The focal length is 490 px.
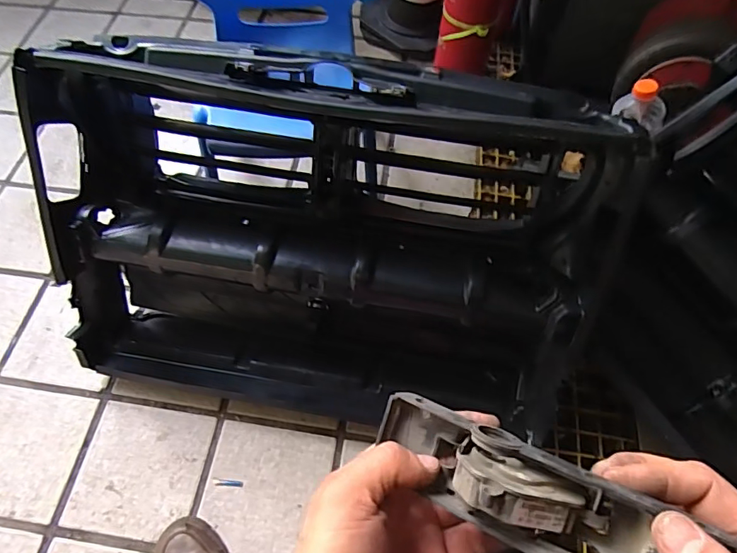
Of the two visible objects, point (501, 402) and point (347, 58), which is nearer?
point (347, 58)

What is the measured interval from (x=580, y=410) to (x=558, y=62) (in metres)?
0.79

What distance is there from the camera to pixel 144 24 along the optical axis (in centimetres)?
133.6

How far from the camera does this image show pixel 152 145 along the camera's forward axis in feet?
2.60

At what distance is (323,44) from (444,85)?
1.196 feet

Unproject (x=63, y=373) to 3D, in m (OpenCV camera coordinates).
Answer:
(-0.551, 0.175, 0.883)

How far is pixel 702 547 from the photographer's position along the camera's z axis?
0.694ft

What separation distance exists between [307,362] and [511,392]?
1.168 feet

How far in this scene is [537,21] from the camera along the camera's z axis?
3.690ft

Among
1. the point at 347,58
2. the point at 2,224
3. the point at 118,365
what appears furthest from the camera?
the point at 2,224

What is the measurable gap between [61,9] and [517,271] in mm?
1497

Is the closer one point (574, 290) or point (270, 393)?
point (574, 290)

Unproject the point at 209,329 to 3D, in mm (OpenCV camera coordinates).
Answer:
(-295, 98, 910)

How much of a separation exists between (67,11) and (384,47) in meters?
0.93

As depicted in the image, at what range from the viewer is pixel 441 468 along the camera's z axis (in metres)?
0.29

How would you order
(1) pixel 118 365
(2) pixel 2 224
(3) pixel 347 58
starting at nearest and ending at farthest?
(3) pixel 347 58 → (1) pixel 118 365 → (2) pixel 2 224

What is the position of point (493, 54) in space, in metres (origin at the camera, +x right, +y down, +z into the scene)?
(0.342, -0.609, 1.332)

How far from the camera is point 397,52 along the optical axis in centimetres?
132.6

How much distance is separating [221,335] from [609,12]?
1.05 meters

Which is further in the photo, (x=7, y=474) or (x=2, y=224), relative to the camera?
(x=2, y=224)

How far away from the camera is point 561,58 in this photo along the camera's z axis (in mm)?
1141

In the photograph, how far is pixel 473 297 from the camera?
2.311 ft

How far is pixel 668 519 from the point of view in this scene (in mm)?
220
